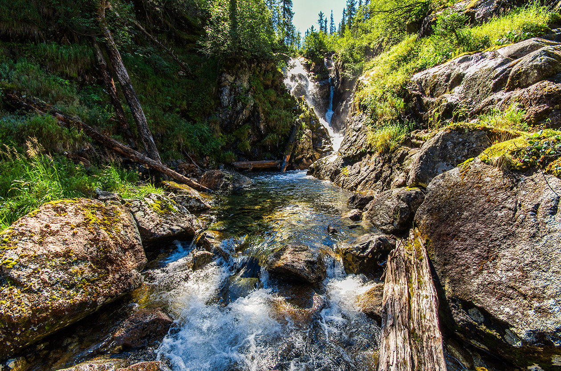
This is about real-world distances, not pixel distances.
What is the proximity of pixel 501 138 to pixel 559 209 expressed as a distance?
2.35 metres

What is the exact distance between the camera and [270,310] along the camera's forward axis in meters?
3.43

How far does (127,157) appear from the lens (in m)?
7.61

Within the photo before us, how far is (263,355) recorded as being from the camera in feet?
8.93

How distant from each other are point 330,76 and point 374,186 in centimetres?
2911

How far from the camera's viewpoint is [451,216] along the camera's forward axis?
11.1 feet

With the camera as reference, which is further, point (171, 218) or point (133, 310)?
point (171, 218)

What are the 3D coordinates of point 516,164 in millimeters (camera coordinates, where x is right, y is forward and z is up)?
(3445, 2900, 306)

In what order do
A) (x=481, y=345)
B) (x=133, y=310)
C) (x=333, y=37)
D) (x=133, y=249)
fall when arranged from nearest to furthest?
(x=481, y=345) → (x=133, y=310) → (x=133, y=249) → (x=333, y=37)

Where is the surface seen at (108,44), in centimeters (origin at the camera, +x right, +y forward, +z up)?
(-730, 844, 602)

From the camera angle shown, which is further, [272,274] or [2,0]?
[2,0]

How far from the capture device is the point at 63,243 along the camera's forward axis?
291 centimetres

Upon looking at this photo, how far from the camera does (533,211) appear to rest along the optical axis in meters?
2.56

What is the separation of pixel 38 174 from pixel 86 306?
3.23 meters

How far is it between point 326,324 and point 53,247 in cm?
418

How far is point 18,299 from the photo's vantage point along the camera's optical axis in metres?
2.29

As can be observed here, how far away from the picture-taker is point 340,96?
27.3 meters

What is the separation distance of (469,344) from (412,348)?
1.14 meters

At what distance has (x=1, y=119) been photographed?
5.07 metres

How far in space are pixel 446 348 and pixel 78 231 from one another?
5629mm

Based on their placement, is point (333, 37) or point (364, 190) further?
point (333, 37)

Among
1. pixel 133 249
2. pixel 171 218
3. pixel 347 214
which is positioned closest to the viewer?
pixel 133 249

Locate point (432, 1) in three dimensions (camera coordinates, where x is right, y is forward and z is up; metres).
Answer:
(8.18, 10.64, 9.88)
